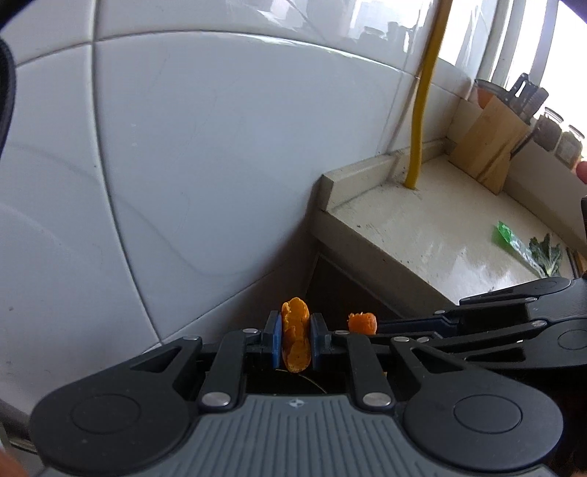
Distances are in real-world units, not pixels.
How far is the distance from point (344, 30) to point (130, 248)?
22.8cm

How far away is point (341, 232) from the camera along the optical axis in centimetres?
29.4

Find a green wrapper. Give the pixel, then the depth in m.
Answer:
[508, 237], 0.338 m

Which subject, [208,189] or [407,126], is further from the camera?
[407,126]

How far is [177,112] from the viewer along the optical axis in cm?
12.5

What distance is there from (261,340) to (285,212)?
0.591 ft

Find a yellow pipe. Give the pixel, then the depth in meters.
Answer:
(422, 110), 0.324 meters

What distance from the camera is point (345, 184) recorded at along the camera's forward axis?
0.965 feet

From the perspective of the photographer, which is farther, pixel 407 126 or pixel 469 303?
pixel 407 126

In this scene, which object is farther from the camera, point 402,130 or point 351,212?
point 402,130

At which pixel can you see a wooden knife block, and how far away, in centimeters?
(490, 147), 47.6 centimeters

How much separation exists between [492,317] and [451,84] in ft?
1.787

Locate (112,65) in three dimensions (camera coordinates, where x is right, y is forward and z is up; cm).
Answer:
(-8.2, 8.0, 8.2)

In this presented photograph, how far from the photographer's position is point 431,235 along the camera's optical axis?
306 mm

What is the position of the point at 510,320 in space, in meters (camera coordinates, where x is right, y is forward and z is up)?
(0.125, 0.118, -0.041)

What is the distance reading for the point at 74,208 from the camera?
0.107 meters

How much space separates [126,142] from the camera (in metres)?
0.112

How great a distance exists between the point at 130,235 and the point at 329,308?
30.5 centimetres

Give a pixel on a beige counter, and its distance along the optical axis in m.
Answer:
(433, 228), 0.320 m

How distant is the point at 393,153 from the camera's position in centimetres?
37.9

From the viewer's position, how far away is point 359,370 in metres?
0.072

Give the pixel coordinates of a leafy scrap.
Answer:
(547, 254)
